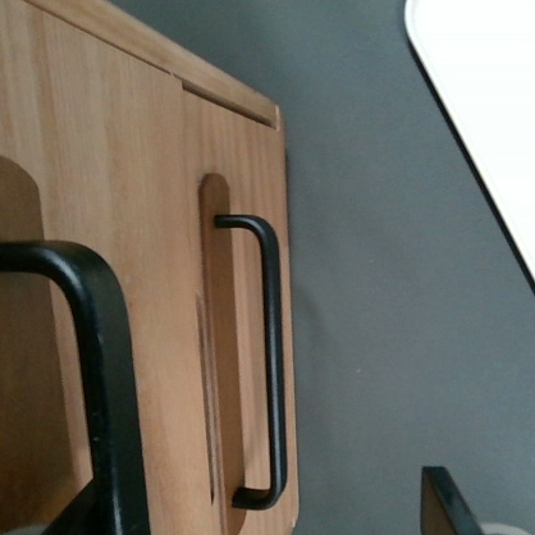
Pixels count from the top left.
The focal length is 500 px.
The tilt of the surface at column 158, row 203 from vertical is 2°.
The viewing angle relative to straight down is 22°.
